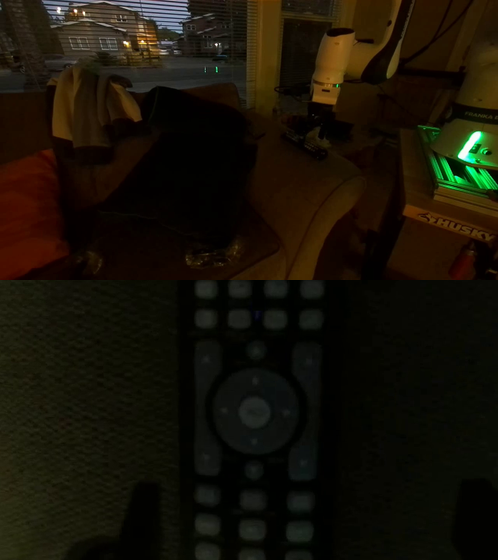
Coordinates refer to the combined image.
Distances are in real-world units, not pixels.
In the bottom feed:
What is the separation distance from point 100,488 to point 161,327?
6.3cm

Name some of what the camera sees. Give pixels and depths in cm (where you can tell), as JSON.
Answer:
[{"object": "tan padded armrest", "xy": [61, 327], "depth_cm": 18.7}, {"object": "remote control", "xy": [254, 413]}]

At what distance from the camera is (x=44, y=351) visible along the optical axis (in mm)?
192

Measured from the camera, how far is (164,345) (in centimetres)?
18.2

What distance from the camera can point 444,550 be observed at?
0.21 metres

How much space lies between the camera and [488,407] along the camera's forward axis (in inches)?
7.79

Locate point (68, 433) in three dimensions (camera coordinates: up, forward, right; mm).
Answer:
(-5, 195, -65)

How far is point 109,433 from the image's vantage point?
0.19m

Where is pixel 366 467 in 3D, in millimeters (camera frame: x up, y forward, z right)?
(-17, 197, 41)

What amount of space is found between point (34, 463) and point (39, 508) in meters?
0.02

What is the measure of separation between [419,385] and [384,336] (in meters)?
0.02

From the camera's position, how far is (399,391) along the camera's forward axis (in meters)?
0.19

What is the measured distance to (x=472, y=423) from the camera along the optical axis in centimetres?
19.8

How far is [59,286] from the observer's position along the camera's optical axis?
0.607ft

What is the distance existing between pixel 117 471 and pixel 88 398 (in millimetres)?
28
